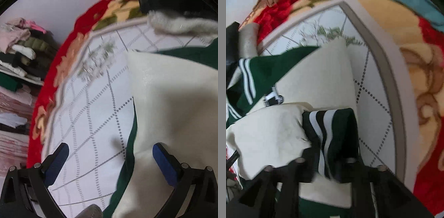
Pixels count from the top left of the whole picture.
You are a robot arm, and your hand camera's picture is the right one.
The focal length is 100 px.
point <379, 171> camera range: 2.5 in.
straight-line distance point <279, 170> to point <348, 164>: 2.3 in.
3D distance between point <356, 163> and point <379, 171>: 0.8 in.
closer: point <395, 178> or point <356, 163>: Point <395, 178>.
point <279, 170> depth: 2.4 in.
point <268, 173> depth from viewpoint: 2.1 in.
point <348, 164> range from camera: 3.0 in.
